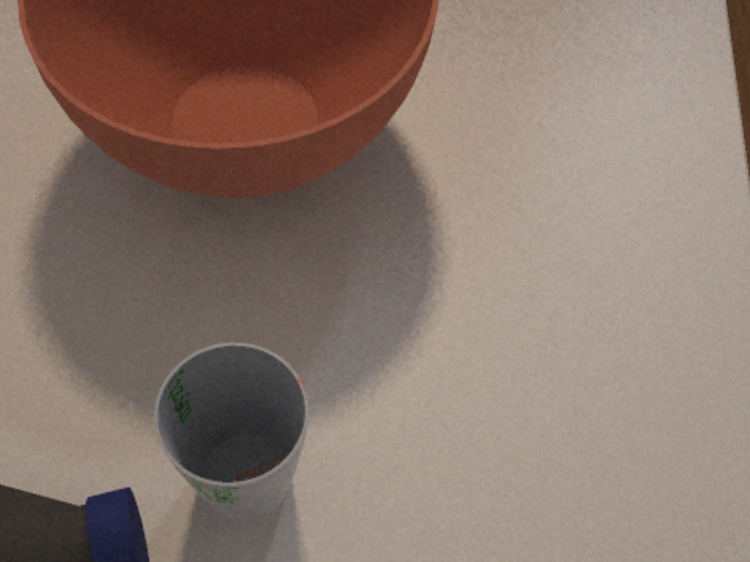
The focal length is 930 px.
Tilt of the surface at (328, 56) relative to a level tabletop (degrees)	46 deg
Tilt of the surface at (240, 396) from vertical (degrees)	7 deg
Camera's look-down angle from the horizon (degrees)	60 deg
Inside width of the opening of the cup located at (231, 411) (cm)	4cm
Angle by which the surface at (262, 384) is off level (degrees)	84 deg
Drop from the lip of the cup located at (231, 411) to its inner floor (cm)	6cm
